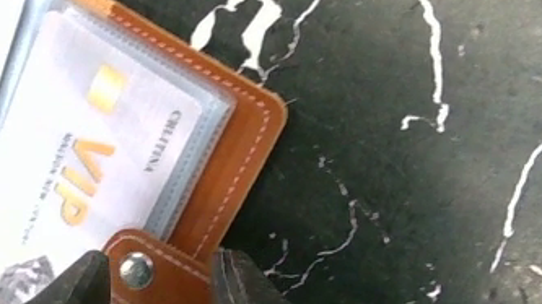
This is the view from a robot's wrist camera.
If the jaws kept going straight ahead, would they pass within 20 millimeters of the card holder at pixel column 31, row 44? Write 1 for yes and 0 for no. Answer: 0
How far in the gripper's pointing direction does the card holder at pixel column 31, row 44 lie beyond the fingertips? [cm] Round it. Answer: 6 centimeters
